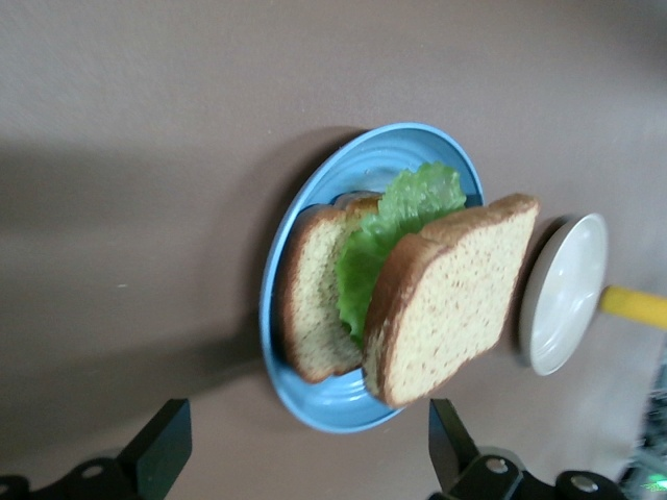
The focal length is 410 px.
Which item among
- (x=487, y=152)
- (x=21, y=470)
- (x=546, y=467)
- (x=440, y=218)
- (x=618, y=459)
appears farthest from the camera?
(x=618, y=459)

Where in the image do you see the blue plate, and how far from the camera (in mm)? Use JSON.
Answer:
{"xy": [334, 402], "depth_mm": 265}

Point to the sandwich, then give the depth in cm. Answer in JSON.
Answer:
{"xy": [417, 297], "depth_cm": 19.6}

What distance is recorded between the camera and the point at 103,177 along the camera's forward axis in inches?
6.40

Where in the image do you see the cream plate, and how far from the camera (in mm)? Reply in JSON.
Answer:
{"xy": [563, 297], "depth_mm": 531}

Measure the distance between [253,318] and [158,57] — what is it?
0.136 m

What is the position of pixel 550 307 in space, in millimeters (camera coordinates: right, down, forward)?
(273, 68, 511)

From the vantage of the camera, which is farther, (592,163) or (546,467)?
(546,467)

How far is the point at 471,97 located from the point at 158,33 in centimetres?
23.0

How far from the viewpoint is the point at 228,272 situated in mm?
210

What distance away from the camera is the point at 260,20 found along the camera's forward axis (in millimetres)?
190

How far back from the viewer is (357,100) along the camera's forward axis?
23.9 cm

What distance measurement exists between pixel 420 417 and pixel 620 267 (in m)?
0.548

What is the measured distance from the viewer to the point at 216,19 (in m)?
0.176

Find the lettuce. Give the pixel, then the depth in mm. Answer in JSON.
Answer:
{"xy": [401, 224], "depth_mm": 224}

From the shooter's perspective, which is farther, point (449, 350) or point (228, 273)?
point (449, 350)

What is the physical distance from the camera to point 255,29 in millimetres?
189

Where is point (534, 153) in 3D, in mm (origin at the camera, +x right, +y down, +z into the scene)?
(194, -99, 394)

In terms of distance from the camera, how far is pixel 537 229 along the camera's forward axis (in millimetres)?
442

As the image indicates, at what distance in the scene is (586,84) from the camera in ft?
1.424

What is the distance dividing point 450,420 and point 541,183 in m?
0.363
